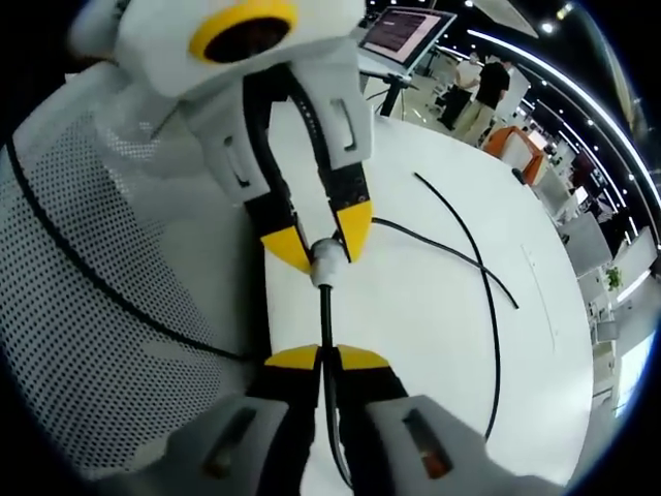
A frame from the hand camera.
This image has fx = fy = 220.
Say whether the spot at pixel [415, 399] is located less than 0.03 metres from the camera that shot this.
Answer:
No
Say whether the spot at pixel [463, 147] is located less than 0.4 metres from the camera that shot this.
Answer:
No
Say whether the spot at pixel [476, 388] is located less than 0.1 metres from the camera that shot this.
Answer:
No
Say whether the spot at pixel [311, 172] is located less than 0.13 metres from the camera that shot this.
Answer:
No
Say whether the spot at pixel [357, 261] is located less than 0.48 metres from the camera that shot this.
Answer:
Yes
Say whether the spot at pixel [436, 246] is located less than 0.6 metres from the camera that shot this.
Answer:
Yes
